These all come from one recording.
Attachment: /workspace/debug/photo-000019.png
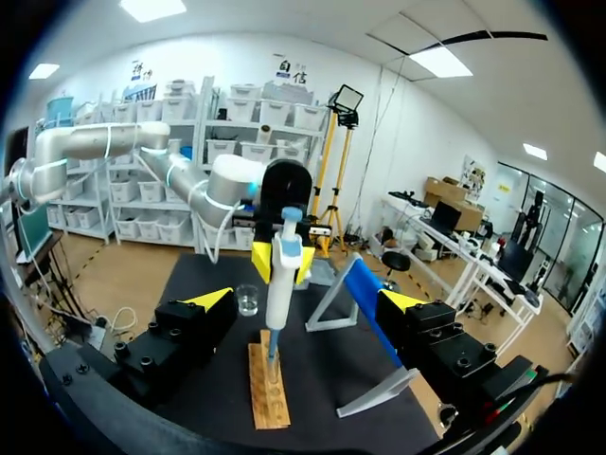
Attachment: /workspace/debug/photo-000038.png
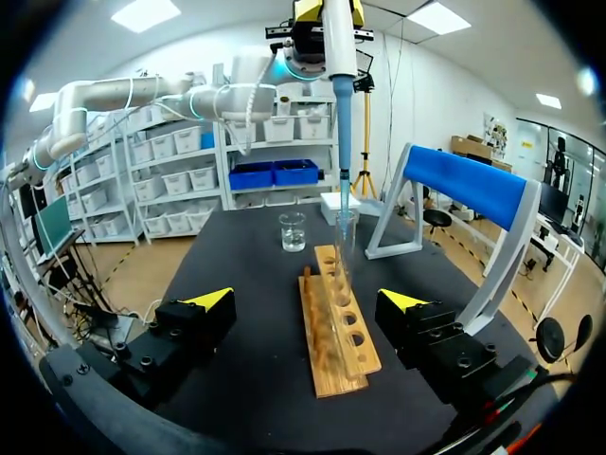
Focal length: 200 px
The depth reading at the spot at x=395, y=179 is 38.9 cm.
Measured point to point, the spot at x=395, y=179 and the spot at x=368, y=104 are 181.1 cm apart.
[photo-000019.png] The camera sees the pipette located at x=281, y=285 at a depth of 17.9 cm.
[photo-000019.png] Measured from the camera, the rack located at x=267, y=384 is 28.9 cm away.
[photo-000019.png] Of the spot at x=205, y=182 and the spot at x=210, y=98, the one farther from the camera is the spot at x=210, y=98.
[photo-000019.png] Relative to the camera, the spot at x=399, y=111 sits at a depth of 236.7 cm.
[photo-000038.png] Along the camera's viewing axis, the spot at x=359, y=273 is 41.6 cm out.
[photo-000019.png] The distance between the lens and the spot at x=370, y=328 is 55.9 cm.
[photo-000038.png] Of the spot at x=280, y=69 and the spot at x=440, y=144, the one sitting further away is the spot at x=440, y=144.
